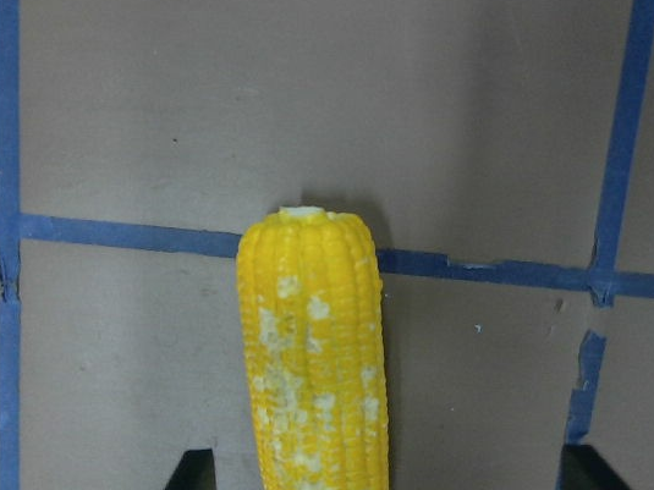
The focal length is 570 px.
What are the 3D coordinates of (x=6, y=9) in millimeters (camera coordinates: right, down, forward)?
(-119, -88, 215)

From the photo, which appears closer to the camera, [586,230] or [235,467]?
[586,230]

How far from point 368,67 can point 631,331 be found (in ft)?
0.48

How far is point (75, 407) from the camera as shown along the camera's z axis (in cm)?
23.8

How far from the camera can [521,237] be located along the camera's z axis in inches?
8.69

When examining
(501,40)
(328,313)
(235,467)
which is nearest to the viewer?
(328,313)

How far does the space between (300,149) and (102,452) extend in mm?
153

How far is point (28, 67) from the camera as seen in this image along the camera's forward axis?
21.8cm

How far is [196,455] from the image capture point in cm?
14.0

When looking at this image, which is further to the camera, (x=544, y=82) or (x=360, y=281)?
(x=544, y=82)

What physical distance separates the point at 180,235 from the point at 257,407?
7.5 cm

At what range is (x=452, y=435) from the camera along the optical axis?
23.4cm

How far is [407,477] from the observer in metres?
0.24

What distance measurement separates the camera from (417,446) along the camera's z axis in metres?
0.23

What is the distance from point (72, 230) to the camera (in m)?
0.23

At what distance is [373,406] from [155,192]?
116 millimetres

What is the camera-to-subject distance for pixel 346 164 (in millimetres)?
219

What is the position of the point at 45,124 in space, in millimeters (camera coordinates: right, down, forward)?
(-108, -46, 221)

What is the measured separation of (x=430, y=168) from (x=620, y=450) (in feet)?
0.47

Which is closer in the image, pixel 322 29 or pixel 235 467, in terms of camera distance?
pixel 322 29

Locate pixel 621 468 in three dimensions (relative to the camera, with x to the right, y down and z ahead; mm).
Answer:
(124, 94, 234)

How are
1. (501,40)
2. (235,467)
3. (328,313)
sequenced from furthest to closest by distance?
(235,467), (501,40), (328,313)

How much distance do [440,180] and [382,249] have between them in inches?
1.39
